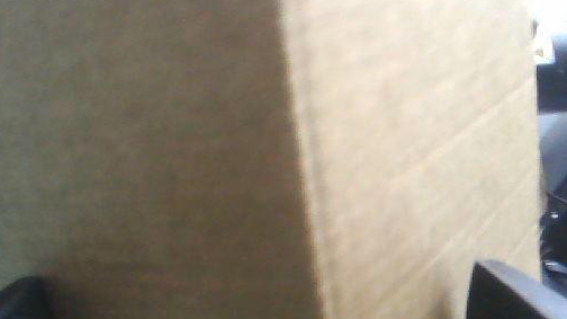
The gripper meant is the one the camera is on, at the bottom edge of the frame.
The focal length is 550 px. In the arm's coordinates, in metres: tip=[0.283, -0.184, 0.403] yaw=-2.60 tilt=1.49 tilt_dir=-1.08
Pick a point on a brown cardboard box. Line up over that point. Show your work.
Brown cardboard box: at (250, 134)
Where the gripper would land: (259, 309)
Gap right in the image: about -0.029 m
Gap up in the image: about -0.019 m (measured in the arm's xy plane; from this camera angle, the point appears above the landing spot)
Image right, in the arm's axes = (cos(yaw), sin(yaw)) = (cos(-2.60), sin(-2.60)) = (-0.857, -0.516)
Image up, in the arm's axes = (-sin(yaw), cos(yaw)) = (0.516, -0.857)
Move = gap right * image right + gap up * image up = -0.029 * (-0.857, -0.516) + (-0.019) * (0.516, -0.857) = (0.015, 0.031) m
Target = tip + move = (0.283, -0.184) + (0.015, 0.031) = (0.298, -0.153) m
Distance to move = sqrt(0.015^2 + 0.031^2) = 0.034 m
Already lined up (within 0.02 m)? 0.034 >= 0.02, so no
